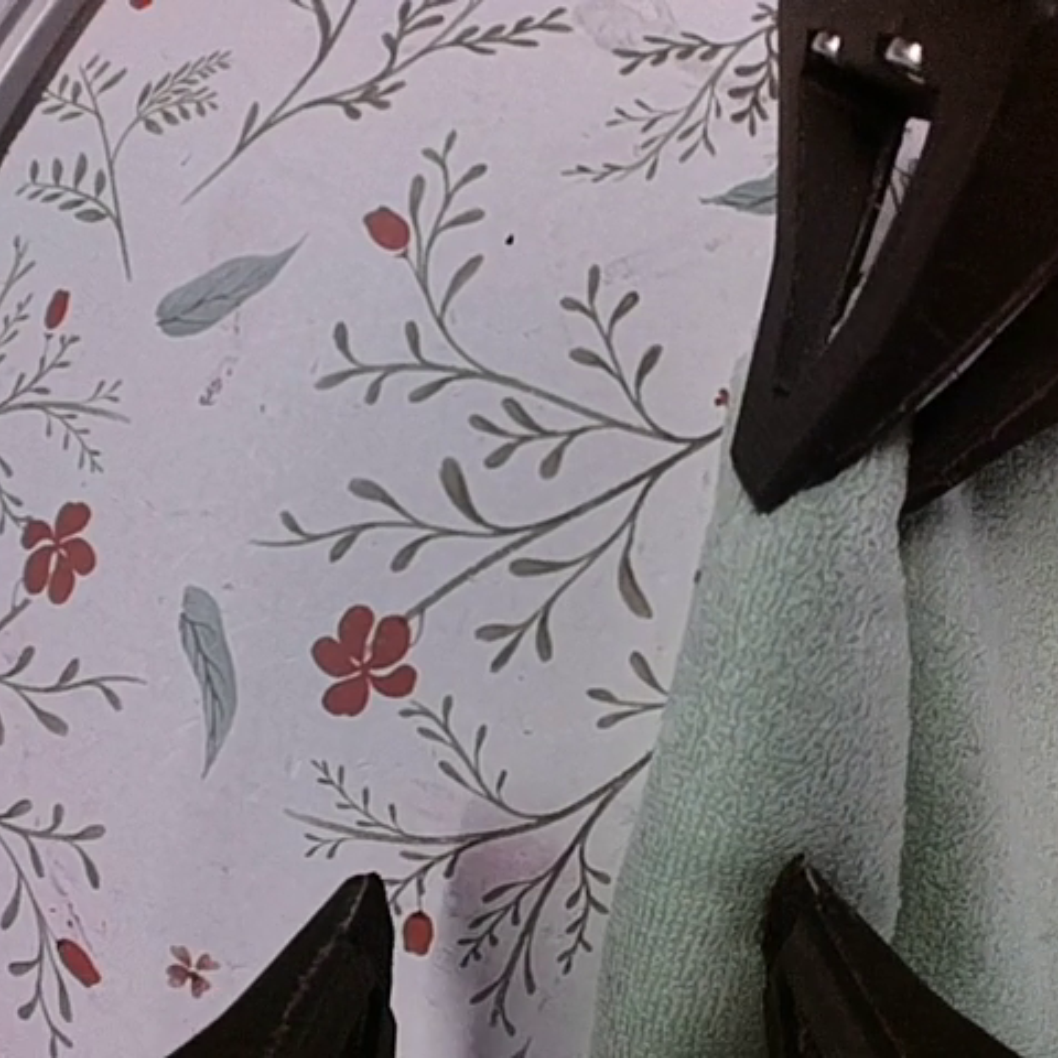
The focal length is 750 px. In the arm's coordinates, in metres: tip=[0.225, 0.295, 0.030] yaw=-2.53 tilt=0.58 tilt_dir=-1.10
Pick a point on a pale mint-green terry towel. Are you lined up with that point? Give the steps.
Pale mint-green terry towel: pixel (990, 704)
Going straight down, the gripper lands at: (565, 858)
Gap right in the image ≈ 0.070 m
Gap up in the image ≈ 0.023 m
Image right, in the arm's axes = (cos(yaw), sin(yaw)) = (cos(-2.53), sin(-2.53)) = (-0.819, -0.574)
Image up, in the arm's axes = (-sin(yaw), cos(yaw)) = (0.574, -0.819)
Move = gap right × image right + gap up × image up = 0.070 × (-0.819, -0.574) + 0.023 × (0.574, -0.819) = (-0.044, -0.059) m
New position = tip + move = (0.225, 0.295) + (-0.044, -0.059) = (0.181, 0.236) m
Distance to move = √((-0.044)² + (-0.059)²) = 0.074 m
Lined up (within 0.02 m)? 0.074 ≥ 0.02, so no
